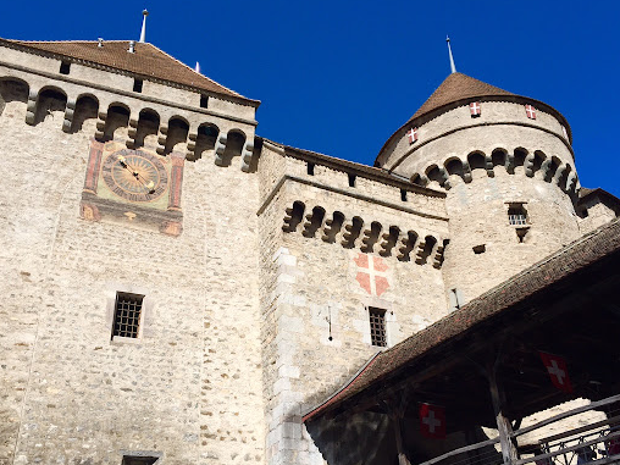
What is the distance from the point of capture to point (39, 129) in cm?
1485

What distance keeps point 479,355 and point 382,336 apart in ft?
17.4

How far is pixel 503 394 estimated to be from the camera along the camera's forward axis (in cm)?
942

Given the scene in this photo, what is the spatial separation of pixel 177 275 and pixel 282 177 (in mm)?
3247

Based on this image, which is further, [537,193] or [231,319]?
[537,193]

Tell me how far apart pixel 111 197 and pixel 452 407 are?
850 cm

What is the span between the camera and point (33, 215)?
44.5ft

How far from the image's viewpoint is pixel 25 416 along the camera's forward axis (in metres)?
11.4

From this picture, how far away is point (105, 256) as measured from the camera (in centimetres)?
1376

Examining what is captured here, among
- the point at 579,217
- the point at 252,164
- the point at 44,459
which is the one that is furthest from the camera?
the point at 579,217

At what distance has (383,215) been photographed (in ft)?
53.0

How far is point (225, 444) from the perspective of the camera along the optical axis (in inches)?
499

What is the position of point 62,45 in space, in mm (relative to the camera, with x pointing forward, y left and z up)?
(16821, 6291, 4751)

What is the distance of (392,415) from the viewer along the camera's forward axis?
10967 mm

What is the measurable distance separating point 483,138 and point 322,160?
488 cm

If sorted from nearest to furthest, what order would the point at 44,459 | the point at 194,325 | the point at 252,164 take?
1. the point at 44,459
2. the point at 194,325
3. the point at 252,164

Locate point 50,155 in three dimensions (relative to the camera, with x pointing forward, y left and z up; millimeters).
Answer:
(14575, 5740, 1701)

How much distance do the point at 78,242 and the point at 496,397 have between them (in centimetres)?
889

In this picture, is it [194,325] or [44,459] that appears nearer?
[44,459]

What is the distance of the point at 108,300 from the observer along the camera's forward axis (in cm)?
1325

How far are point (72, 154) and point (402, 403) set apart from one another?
917 cm

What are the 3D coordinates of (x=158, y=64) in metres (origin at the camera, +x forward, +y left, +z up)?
(18.29, 4.20, 4.65)

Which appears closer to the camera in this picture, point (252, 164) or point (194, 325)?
point (194, 325)
